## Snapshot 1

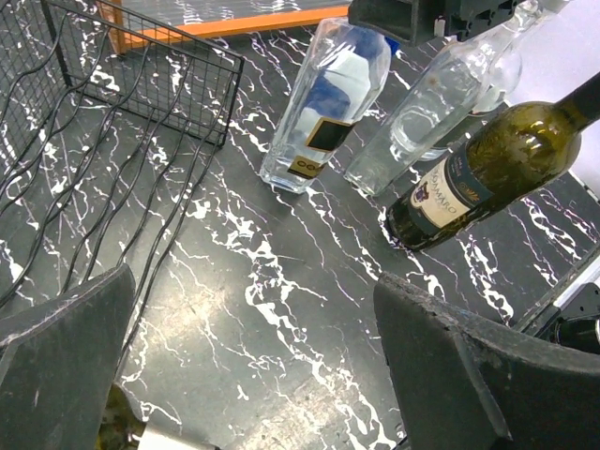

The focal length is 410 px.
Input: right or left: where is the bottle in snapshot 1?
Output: right
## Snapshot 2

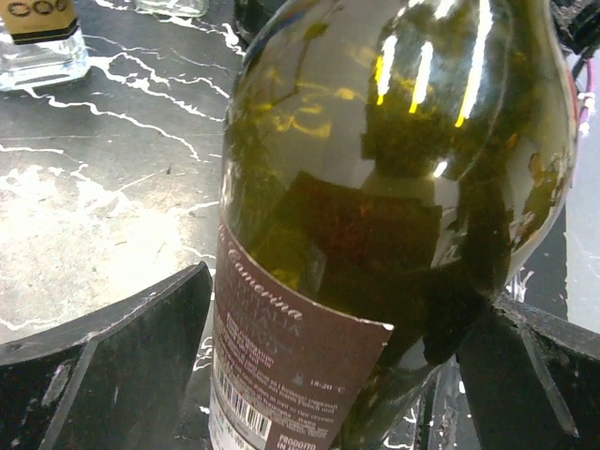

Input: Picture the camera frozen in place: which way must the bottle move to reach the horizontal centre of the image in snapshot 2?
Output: left
